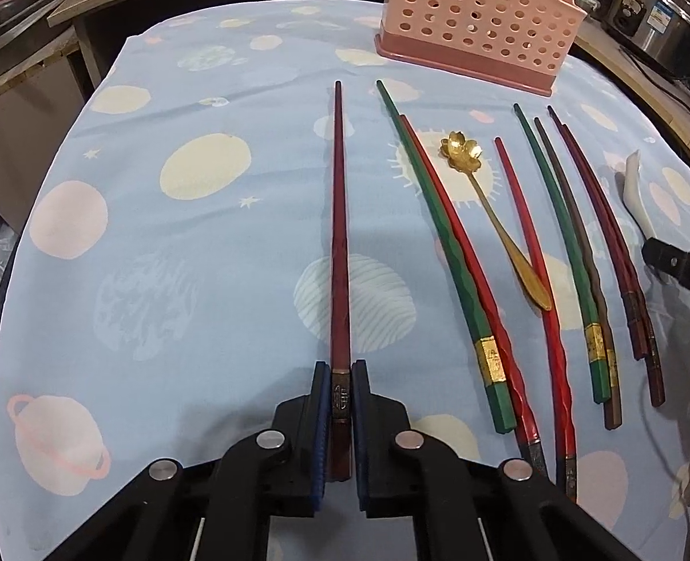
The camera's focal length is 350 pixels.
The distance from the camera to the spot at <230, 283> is 5.6 in.
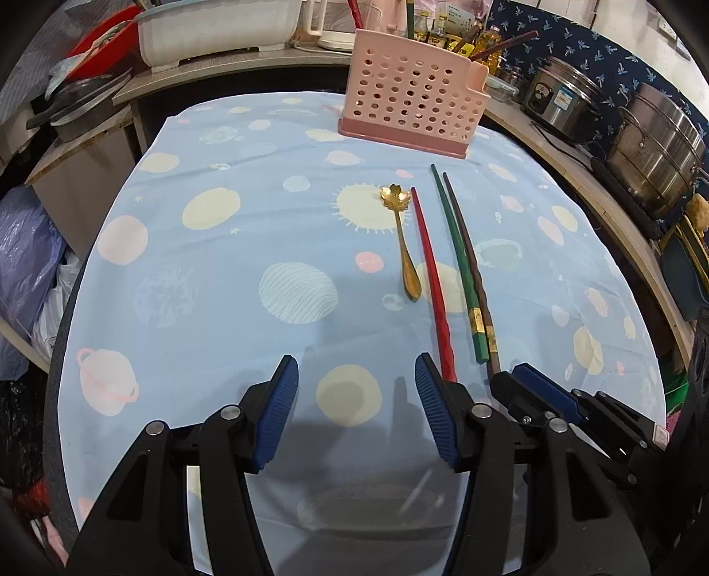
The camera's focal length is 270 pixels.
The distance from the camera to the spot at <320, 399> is 5.3 in.
